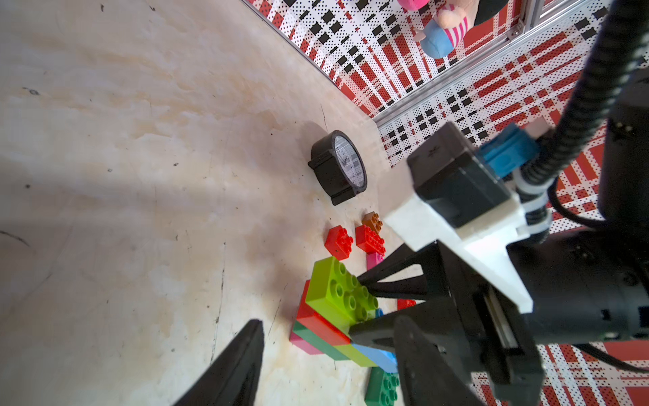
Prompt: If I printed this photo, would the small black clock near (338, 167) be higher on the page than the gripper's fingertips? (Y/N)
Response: Y

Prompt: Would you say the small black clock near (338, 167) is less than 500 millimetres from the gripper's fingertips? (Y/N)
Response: Y

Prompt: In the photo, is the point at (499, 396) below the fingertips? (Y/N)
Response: Y

